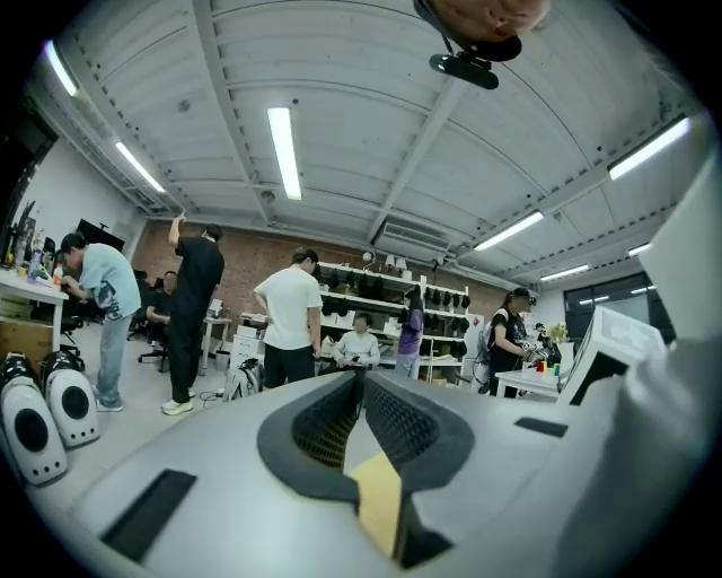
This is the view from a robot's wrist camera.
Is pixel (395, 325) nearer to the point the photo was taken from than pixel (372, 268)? Yes
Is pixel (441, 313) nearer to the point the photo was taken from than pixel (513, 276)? Yes
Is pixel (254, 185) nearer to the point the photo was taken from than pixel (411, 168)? No
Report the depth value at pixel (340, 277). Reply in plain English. The estimated depth of pixel (340, 277) from the camera is 2.66 m.
